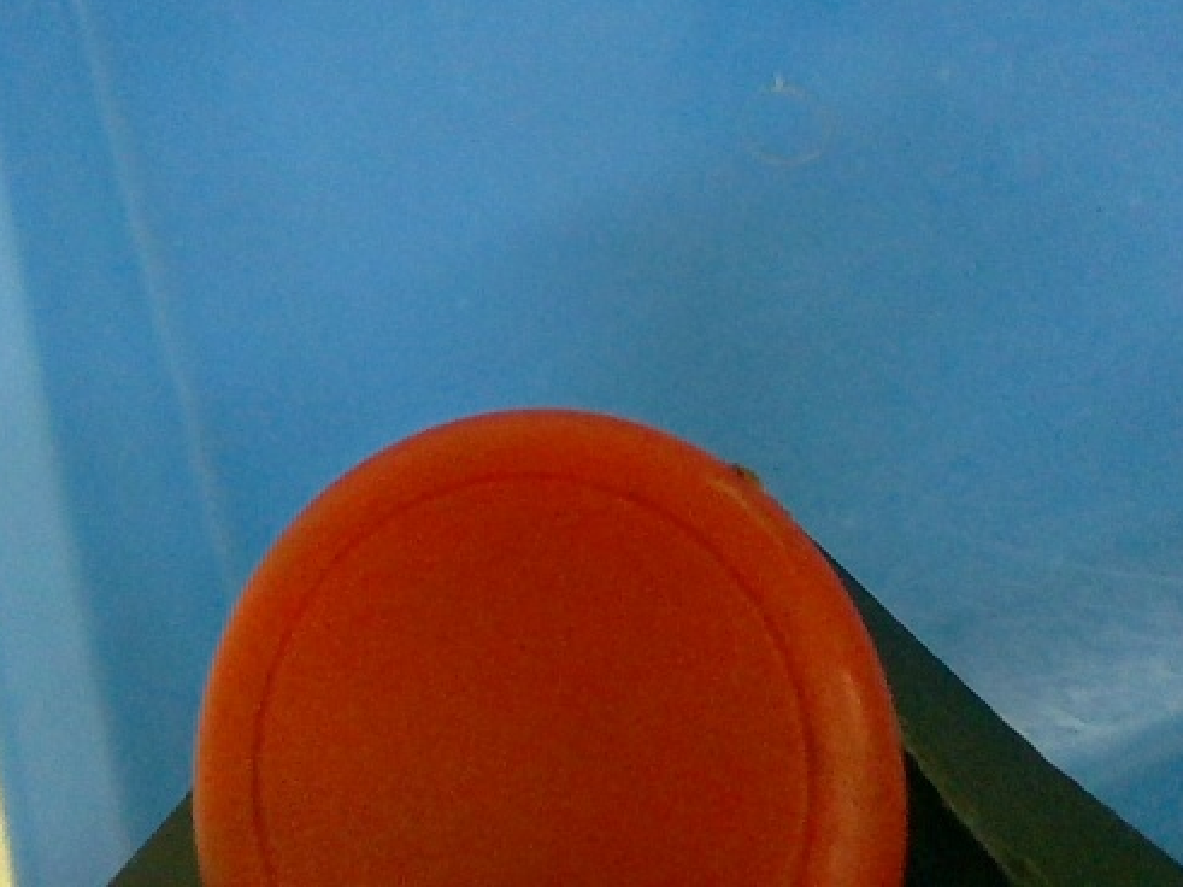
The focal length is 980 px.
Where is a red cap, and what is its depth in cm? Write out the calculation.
Pixel: (550, 671)
Edge pixels: (220, 648), (873, 648)
Span in the image = 873 − 220 = 653 px
Real span ≈ 4.3 cm
Distance = focal length × real span / span in the image = 980 × 4.3 / 653 = 6.5 cm
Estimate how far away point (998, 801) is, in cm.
6.0
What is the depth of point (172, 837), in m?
0.067
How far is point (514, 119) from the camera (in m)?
0.172
